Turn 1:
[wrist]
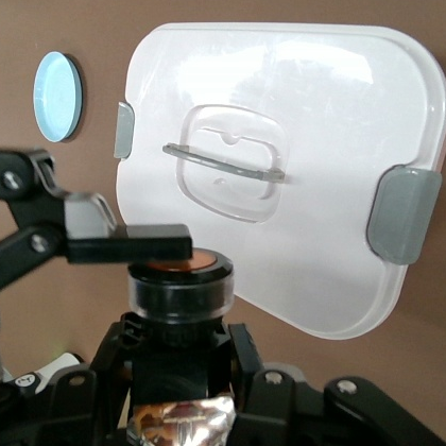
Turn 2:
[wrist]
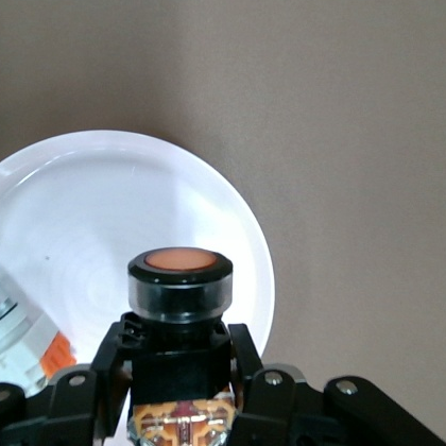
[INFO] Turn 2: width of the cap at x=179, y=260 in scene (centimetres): 3.3
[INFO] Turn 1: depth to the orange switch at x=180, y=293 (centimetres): 12.3
